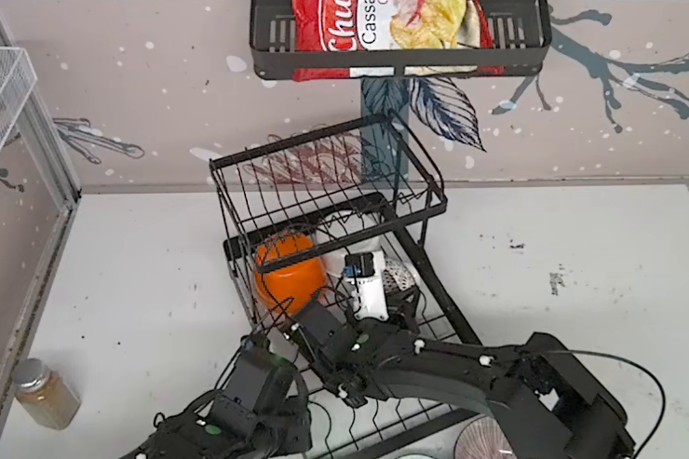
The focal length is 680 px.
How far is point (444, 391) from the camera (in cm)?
65.9
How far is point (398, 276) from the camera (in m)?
0.956
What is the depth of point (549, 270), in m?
1.115
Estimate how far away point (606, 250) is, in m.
1.136
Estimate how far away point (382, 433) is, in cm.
90.4
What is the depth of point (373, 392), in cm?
75.1
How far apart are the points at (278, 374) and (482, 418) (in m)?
0.213
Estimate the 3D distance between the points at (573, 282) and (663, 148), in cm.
33.1
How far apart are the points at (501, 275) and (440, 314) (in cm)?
14.5
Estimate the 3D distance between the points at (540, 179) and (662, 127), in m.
0.226
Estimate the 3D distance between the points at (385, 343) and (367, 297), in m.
0.136
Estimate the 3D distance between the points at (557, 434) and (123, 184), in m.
0.956
